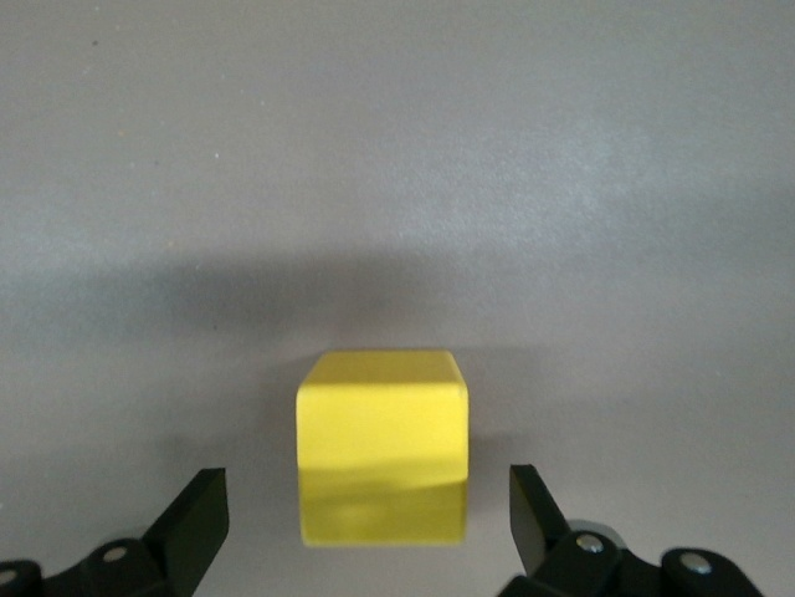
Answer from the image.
- TCP correction for the block: 0.2 in right, then 0.8 in up.
- the block depth value: 5.4 in.
